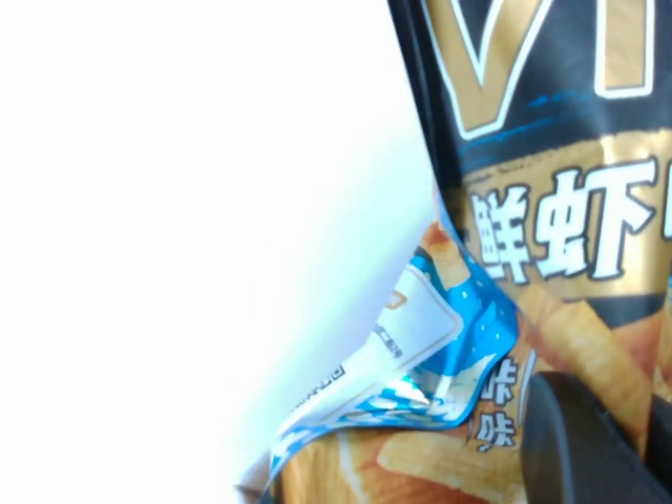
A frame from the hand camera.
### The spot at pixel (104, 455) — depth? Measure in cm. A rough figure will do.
36 cm.

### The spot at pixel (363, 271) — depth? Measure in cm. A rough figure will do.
35 cm.

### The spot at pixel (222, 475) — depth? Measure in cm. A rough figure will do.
39 cm.

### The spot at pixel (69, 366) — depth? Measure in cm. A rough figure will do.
32 cm.

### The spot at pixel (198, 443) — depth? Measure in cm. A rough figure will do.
37 cm.

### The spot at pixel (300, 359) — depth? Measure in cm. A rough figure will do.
37 cm.

